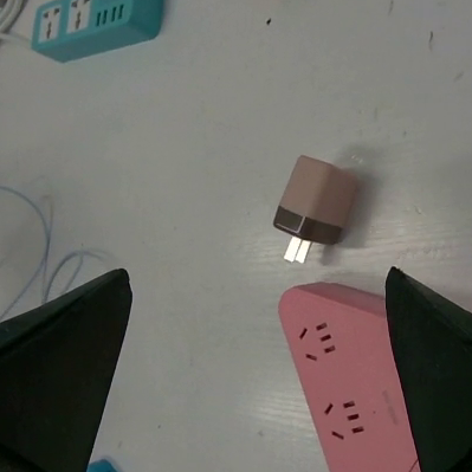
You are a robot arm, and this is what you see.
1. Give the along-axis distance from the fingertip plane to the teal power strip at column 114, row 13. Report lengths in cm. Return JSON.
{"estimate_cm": 31.1}
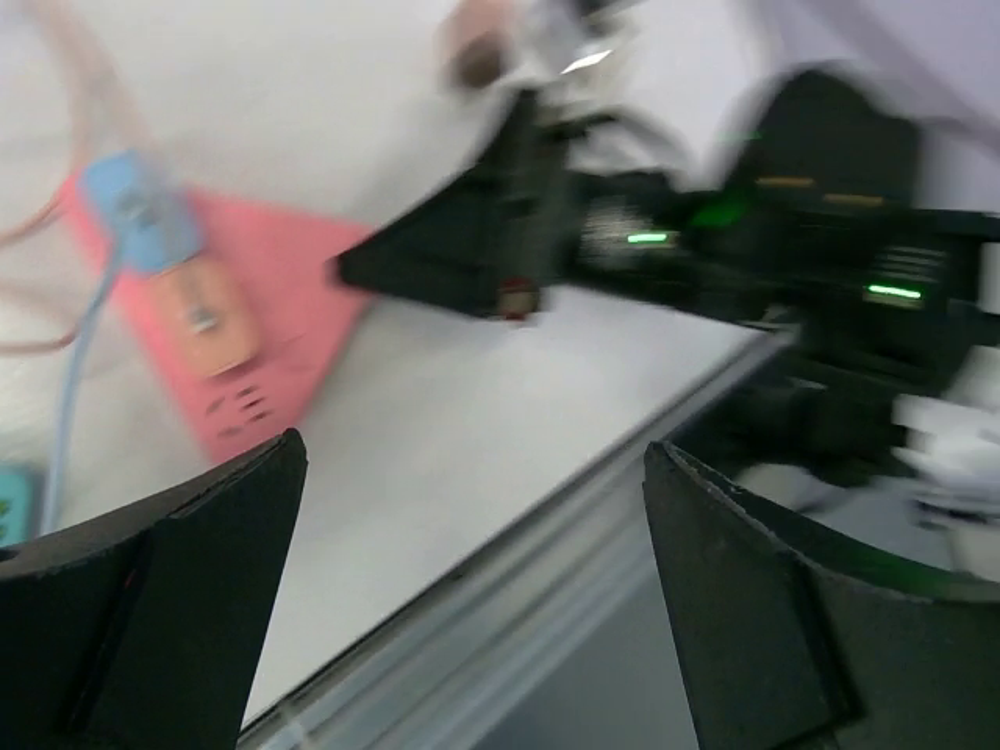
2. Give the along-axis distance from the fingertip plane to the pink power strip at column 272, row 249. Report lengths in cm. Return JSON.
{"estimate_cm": 13.9}
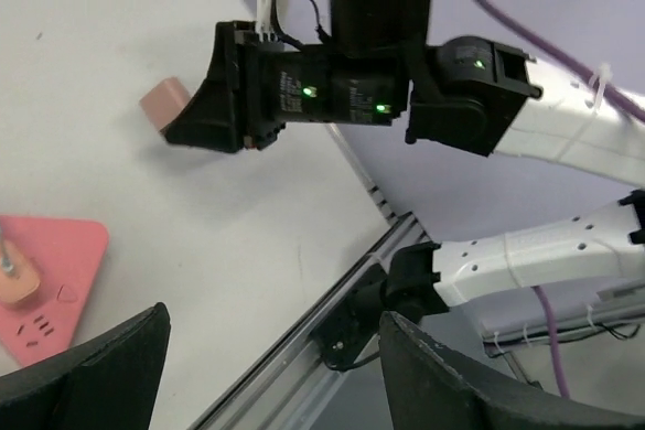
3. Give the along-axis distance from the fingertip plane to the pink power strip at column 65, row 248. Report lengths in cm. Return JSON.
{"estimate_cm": 15.7}
